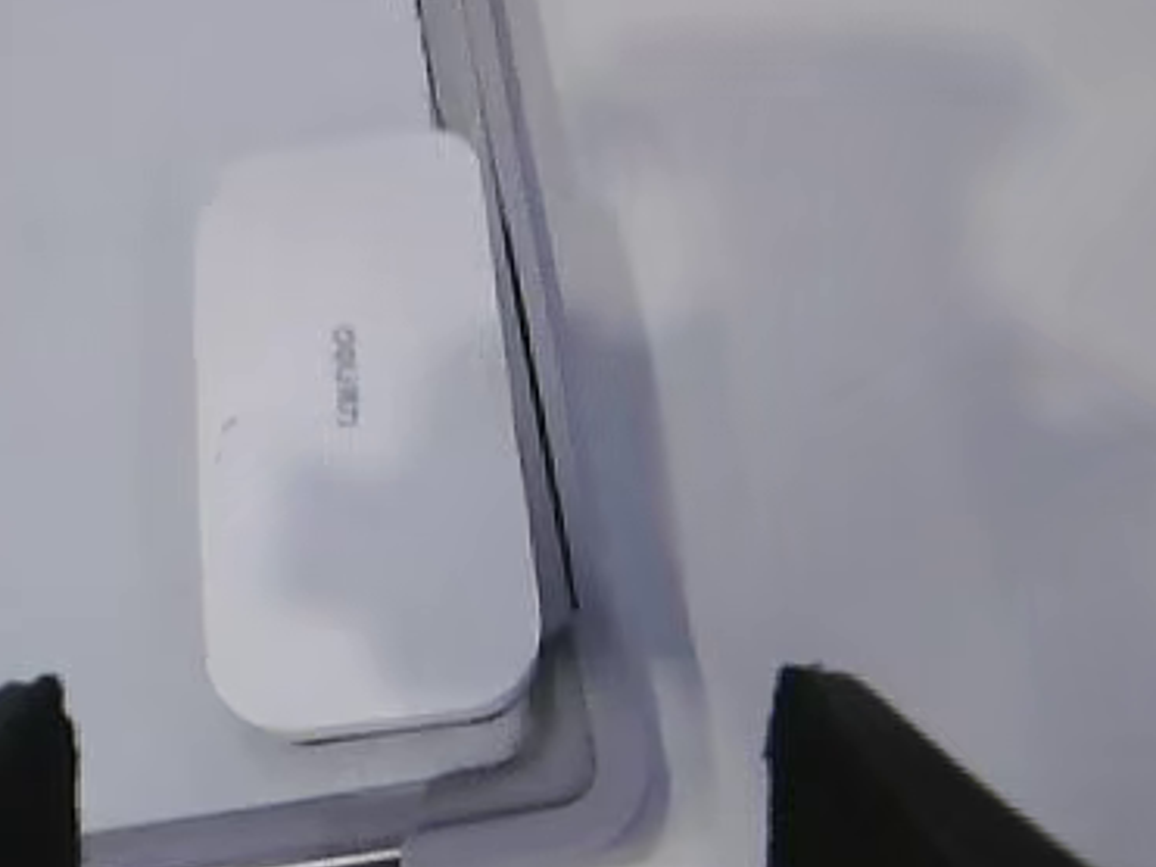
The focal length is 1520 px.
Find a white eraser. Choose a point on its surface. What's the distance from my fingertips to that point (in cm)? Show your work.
Where the fingertips would meet: at (413, 773), depth: about 12.1 cm
White eraser: at (369, 594), depth: about 26.1 cm
Ahead = object depth - fingertip depth = 26.1 - 12.1 = 14.0 cm
Right of the fingertips: about -0.9 cm
Down from the fingertips: about -0.1 cm
Straight-line distance = sqrt(ahead^2 + right^2 + down^2) = sqrt(14.0^2 + (-0.9)^2 + (-0.1)^2) = 14.0 cm
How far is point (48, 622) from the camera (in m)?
0.299
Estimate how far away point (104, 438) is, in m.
0.317
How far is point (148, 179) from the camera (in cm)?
34.6
